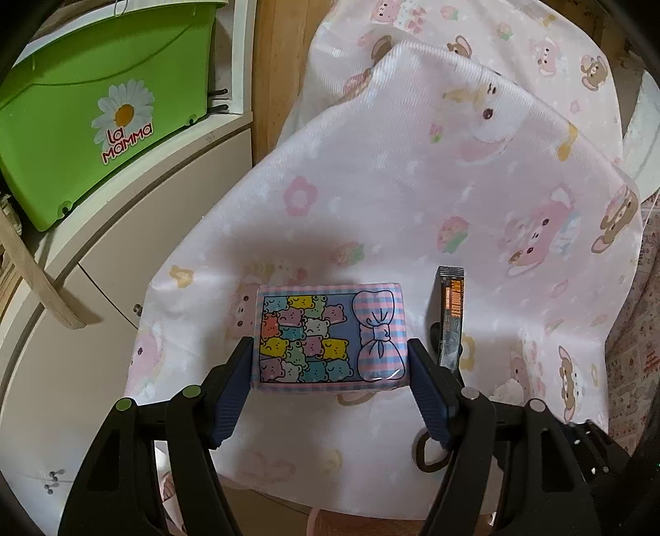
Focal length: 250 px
From where this photo was taken, how far away is the cloth? Tell me briefly.
The depth is 149 mm.
What distance is there between the cloth at (x=412, y=186) and the box at (x=331, y=337)? Tell me briefly.
Somewhere around 107 mm.
length the box please
Tell me briefly.
It's about 68 mm long.
